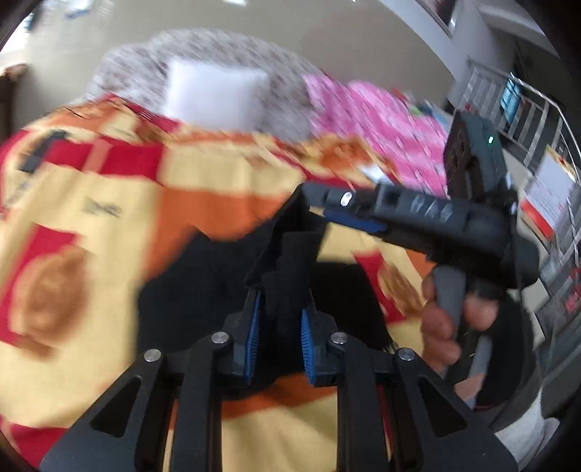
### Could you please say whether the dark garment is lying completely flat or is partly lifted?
Partly lifted

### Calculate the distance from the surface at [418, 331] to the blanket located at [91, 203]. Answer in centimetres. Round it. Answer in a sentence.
A string stretched from the surface at [418, 331] to the blanket located at [91, 203] would measure 50 cm.

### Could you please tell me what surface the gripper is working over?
A bed with a patterned cover

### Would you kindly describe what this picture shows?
A black gripper is picking at a dark piece of clothing on a colourful patchwork-style cover, while a hand at the right holds another black handheld device.

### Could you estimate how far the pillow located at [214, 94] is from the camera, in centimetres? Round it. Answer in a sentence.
Relative to the camera, the pillow located at [214, 94] sits at a depth of 67 cm.

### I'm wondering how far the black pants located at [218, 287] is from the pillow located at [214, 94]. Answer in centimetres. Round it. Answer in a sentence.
The pillow located at [214, 94] and the black pants located at [218, 287] are 76 cm apart.

